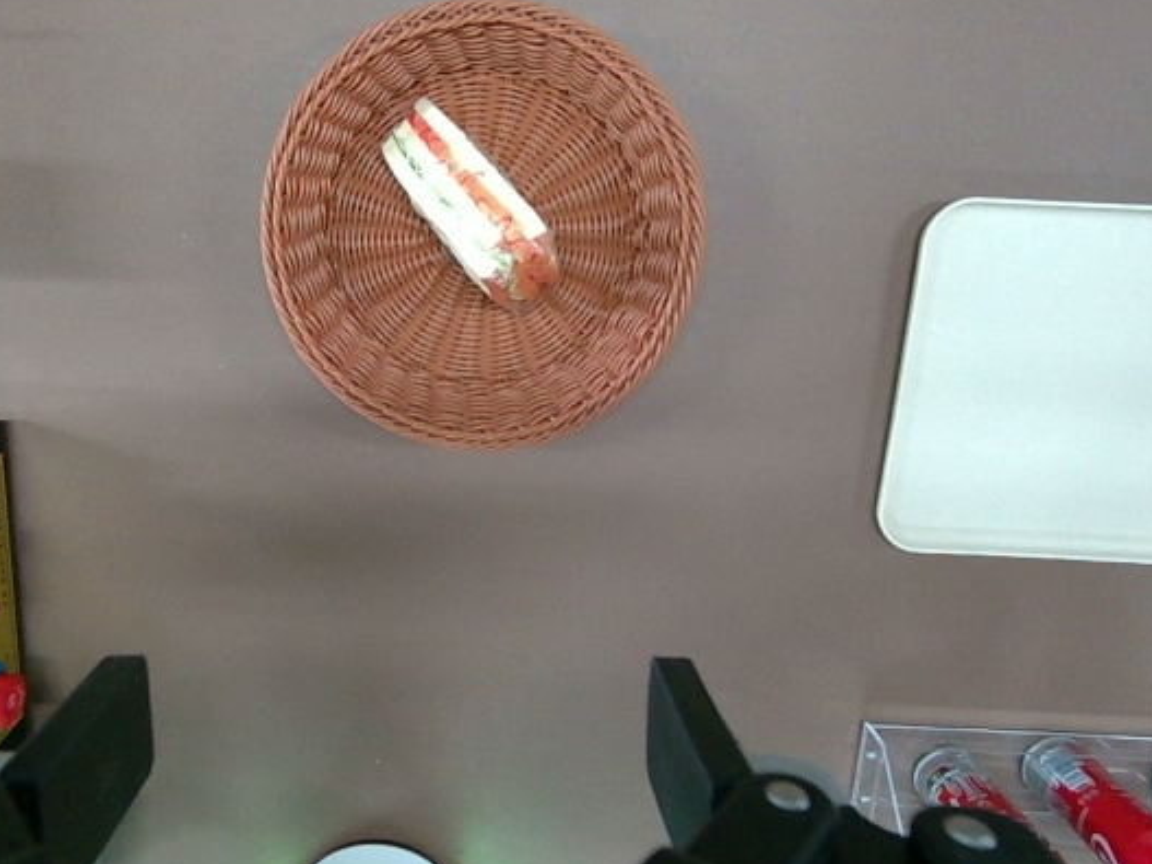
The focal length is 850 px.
Could you tell me the width of the sandwich? Round it. Tell me briefly.
2 in or so.
Does the cream tray or the sandwich sit farther from the camera? Tell me briefly.
I'd go with the cream tray.
How far is the cream tray @ (1032, 379) from the round reddish-brown basket @ (355, 333)? Round it. Tell me briefly.
About 20 in.
